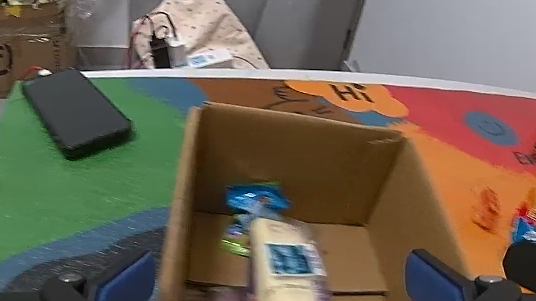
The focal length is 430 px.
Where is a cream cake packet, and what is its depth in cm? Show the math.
Location: (288, 297)
Opposite edges: (250, 298), (328, 288)
Size in the image = √((328 - 250)² + (298 - 288)²) = 79 px
Physical size ≈ 4.6 cm
Distance = focal length · physical size / size in the image = 430 · 4.6 / 79 = 25.0 cm
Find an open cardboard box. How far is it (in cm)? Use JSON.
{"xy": [302, 164], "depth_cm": 31.7}
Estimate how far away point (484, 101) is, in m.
0.670
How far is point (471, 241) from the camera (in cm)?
38.3
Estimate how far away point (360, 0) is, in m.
2.124
